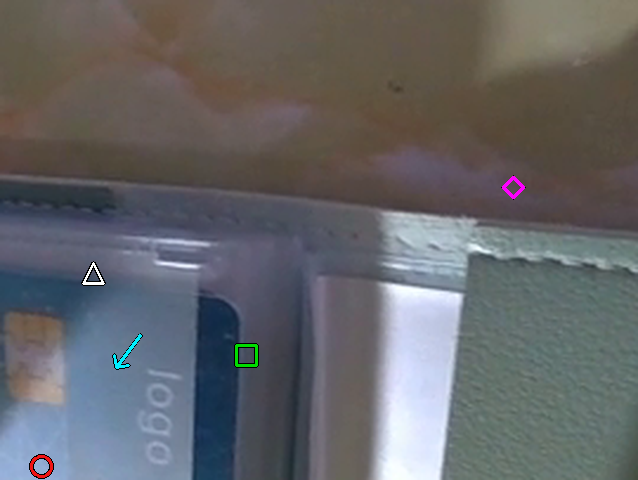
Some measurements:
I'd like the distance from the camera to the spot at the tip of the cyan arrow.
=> The z-distance from the camera to the spot at the tip of the cyan arrow is 10.4 cm.
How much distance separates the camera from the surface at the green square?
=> The estimated depth of the surface at the green square from the camera is 10.0 cm.
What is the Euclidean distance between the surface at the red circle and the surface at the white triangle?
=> The segment joining the surface at the red circle and the surface at the white triangle has a length of 2.6 cm.
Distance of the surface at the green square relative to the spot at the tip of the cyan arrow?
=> Going straight from the spot at the tip of the cyan arrow to the surface at the green square covers 1.6 cm.
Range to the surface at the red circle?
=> Relative to the camera, the surface at the red circle sits at a depth of 11.0 cm.
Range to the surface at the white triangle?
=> The distance between the lens and the surface at the white triangle is 10.4 cm.
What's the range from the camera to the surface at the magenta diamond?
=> In this image, the depth of the surface at the magenta diamond is roughly 10.0 cm.
